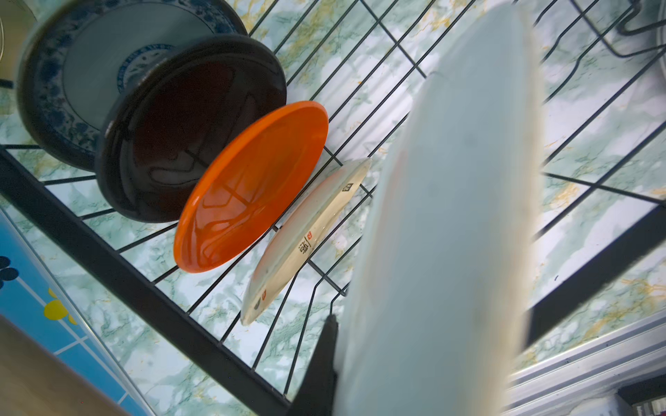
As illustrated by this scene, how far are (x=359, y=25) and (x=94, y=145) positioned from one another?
0.243 metres

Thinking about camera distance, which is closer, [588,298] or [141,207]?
[588,298]

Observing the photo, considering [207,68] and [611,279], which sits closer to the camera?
[611,279]

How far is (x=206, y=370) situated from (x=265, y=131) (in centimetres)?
13.3

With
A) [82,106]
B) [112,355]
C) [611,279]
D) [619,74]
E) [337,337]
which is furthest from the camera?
[112,355]

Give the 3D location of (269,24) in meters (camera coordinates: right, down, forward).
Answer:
(-0.082, -0.164, 0.241)

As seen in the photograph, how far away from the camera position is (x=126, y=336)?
31.3 centimetres

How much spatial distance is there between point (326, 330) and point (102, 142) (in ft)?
0.452

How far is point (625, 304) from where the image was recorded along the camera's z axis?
0.283 m

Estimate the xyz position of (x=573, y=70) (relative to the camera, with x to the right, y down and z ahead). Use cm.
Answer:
(23.2, -11.8, 24.0)

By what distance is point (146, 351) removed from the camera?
316 millimetres

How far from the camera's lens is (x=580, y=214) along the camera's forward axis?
10.46 inches

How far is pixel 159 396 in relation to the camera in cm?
32.9

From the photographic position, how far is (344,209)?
27.2 cm

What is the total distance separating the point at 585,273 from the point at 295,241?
0.520 ft

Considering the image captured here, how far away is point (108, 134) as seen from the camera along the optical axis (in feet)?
0.377

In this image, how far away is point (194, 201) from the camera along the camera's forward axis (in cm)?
11.9
